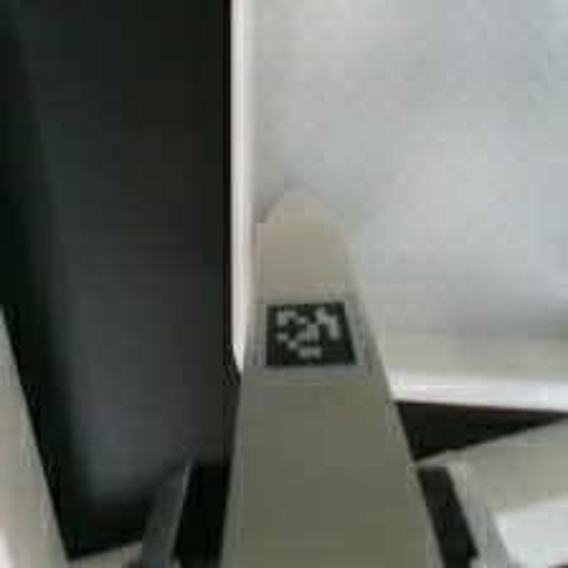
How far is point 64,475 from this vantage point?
7.81 inches

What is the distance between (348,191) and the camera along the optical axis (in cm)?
16.9

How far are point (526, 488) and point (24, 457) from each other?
0.749ft

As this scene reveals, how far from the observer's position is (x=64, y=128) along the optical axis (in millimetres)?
167

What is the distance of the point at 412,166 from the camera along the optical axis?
0.167 m

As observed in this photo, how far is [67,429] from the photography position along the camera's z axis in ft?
0.635

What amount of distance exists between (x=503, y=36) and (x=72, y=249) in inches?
7.32

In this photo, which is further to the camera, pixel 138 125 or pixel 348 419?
pixel 138 125

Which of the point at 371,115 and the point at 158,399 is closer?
the point at 371,115

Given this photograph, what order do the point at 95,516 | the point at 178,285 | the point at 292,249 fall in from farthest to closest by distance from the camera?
1. the point at 95,516
2. the point at 178,285
3. the point at 292,249

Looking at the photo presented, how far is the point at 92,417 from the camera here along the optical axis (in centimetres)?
19.2

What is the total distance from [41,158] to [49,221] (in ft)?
0.051

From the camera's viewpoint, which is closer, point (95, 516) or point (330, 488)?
point (330, 488)

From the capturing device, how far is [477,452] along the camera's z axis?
7.45 inches

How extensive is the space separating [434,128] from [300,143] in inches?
2.17

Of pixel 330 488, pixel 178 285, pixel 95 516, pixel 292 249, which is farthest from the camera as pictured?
pixel 95 516

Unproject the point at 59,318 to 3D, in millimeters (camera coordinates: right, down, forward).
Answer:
(-104, 10, 183)

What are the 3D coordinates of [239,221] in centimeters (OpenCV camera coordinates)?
(-2.0, -1.4, 16.8)

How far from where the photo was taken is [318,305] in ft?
0.317

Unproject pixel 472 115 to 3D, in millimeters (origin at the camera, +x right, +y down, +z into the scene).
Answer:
(75, -38, 163)

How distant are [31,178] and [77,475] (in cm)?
8.3

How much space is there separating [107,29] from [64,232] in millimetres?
54

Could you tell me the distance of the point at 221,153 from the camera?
0.552 ft
